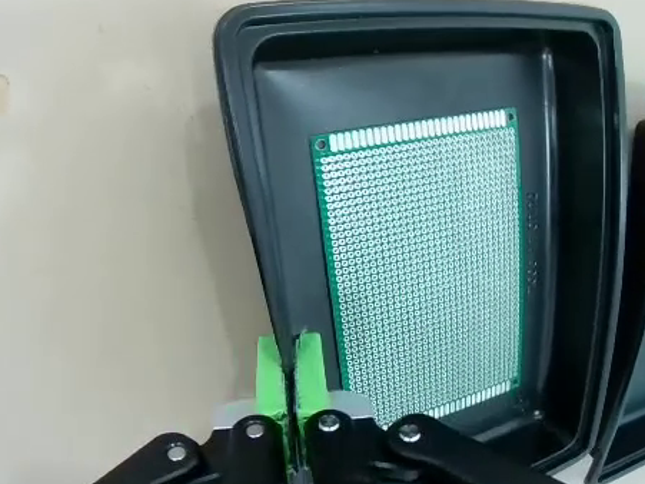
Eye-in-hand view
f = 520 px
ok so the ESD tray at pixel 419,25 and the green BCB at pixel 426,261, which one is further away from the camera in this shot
The green BCB.
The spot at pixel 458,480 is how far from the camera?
8.9 cm or so.
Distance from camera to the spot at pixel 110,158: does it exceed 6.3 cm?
yes
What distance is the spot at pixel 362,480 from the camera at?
The depth is 8.8 cm.
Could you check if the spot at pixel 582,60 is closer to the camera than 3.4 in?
no
